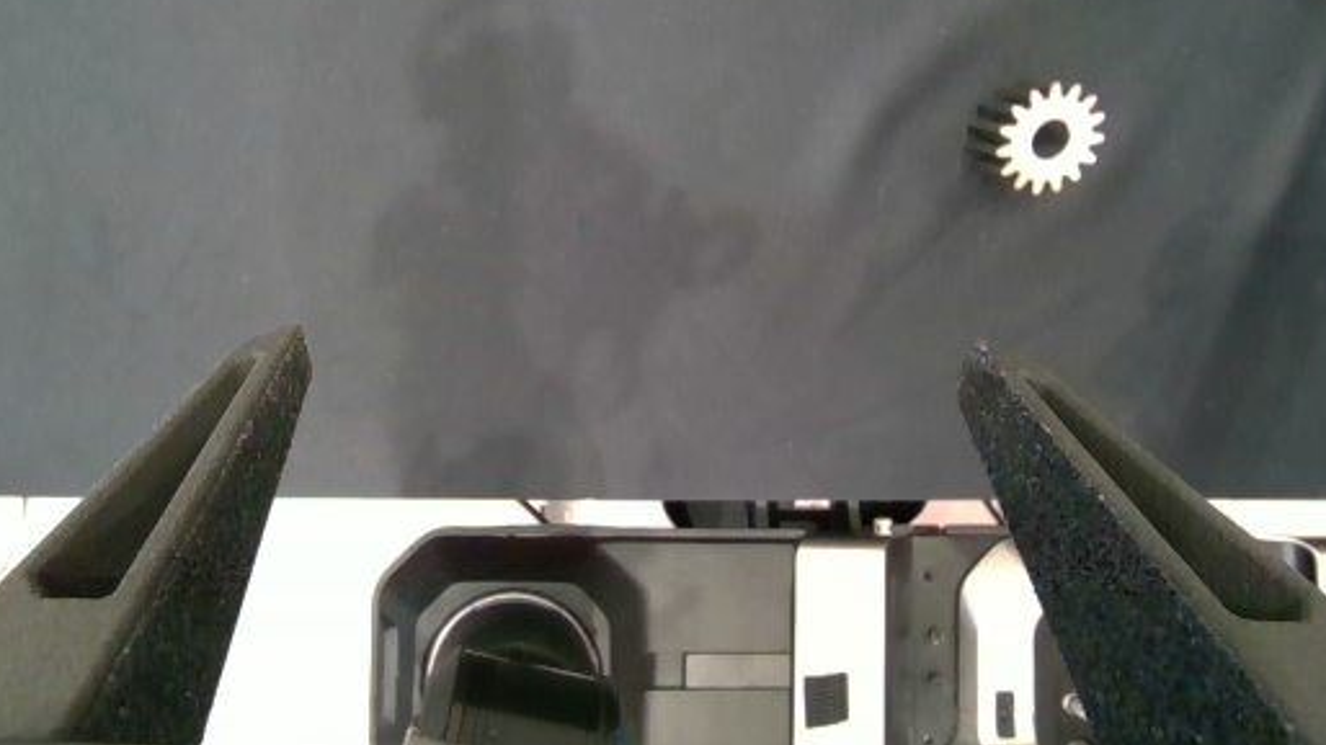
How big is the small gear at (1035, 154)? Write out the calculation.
Real size ≈ 4.1 cm
Edge pixels: (1035, 86), (1035, 194)
Apparent size = 194 − 86 = 108 px
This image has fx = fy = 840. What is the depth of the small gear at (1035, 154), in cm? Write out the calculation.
Distance = focal length × real size / apparent size = 840 × 4.1 / 108 = 31.9 cm
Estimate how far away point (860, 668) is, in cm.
47.4
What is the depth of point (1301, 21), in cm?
33.2
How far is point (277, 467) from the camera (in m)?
0.112
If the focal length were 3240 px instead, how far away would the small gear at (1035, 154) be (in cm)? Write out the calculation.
Distance = focal length × real size / apparent size = 3240 × 4.1 / 108 = 123.0 cm
